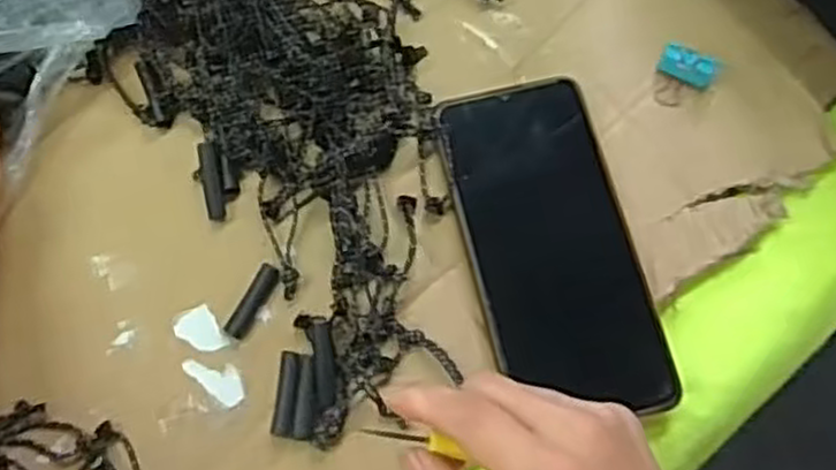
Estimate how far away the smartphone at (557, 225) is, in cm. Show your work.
Edges: (531, 84), (636, 415)
Real span across the line of sight: about 16.3 cm
Apparent span = sqrt((636 - 531)^2 + (415 - 84)^2) = 347 px
Focal length: about 860 px
Depth = focal length * real span / apparent span = 860 * 16.3 / 347 = 40.4 cm
